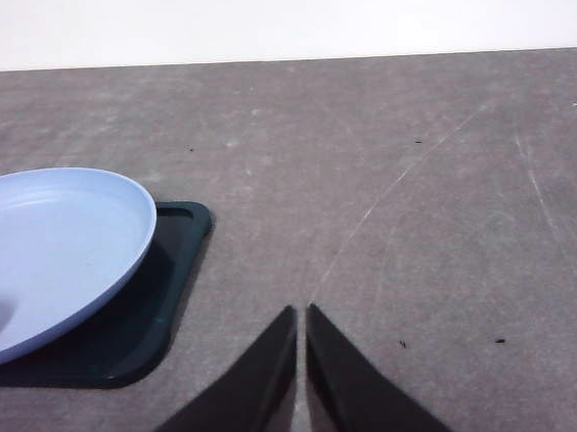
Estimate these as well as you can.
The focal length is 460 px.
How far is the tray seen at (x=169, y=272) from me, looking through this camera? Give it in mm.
It's about 307 mm away.

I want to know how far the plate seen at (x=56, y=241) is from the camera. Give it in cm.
Roughly 33.4 cm.

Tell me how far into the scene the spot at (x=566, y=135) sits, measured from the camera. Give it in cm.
About 44.4 cm from the camera.

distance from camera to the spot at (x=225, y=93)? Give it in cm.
Maybe 58.6 cm.

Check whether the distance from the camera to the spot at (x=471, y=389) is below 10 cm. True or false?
false

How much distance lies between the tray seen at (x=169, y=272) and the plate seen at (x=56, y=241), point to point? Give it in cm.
Roughly 9.2 cm in a straight line.

